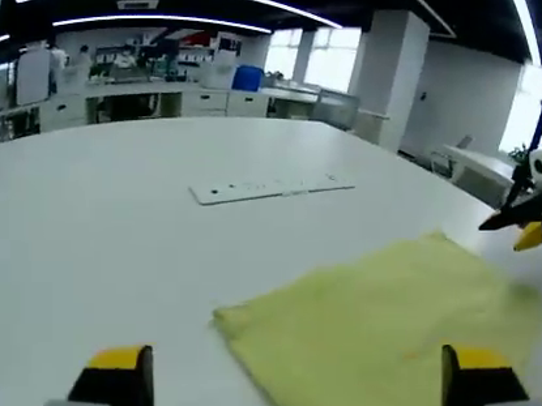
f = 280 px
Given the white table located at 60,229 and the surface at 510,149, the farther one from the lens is the surface at 510,149.
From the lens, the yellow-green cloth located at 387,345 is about 18.6 cm away.
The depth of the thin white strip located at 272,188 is 43.3 cm.
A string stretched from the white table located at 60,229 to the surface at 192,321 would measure 21.4 cm.
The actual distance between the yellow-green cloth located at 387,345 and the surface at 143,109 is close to 335.6 cm.
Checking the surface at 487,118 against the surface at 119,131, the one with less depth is the surface at 119,131.
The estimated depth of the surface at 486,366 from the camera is 6.5 cm.
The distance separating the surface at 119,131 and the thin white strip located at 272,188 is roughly 50.9 cm.
